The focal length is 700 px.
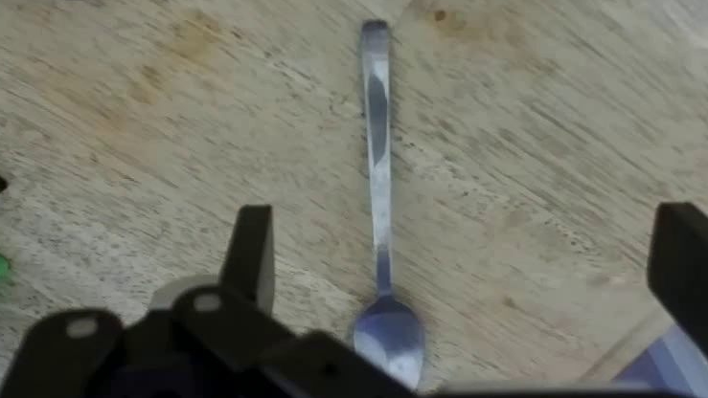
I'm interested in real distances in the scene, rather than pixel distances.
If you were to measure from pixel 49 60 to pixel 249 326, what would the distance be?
0.467 ft

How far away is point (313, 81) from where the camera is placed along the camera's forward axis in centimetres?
21.5

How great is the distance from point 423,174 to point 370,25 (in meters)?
0.055

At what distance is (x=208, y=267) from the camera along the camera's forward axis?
252mm

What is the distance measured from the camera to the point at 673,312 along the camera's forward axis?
0.155m

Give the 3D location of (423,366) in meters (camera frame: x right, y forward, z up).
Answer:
(0.027, 0.277, -0.064)

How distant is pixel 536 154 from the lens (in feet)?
0.748

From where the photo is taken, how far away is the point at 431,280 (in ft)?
0.838

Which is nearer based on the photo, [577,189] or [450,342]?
[577,189]

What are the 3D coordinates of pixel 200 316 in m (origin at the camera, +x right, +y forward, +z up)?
(-0.024, 0.112, -0.019)

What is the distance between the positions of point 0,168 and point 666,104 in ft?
0.708

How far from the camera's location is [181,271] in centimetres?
25.3

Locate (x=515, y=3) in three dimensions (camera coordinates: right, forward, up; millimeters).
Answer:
(47, 202, 57)

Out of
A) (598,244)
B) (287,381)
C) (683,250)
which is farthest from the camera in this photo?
(598,244)

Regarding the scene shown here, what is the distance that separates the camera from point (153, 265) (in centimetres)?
25.2

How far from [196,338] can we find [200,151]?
128 mm

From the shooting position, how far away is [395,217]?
0.241 m

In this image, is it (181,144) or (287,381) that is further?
(181,144)

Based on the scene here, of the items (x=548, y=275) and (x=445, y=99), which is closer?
(x=445, y=99)

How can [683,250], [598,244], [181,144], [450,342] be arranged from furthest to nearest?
[450,342] > [598,244] > [181,144] > [683,250]

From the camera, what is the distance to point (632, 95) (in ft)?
0.712

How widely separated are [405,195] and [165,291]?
89 millimetres

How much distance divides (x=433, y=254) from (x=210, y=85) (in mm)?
97
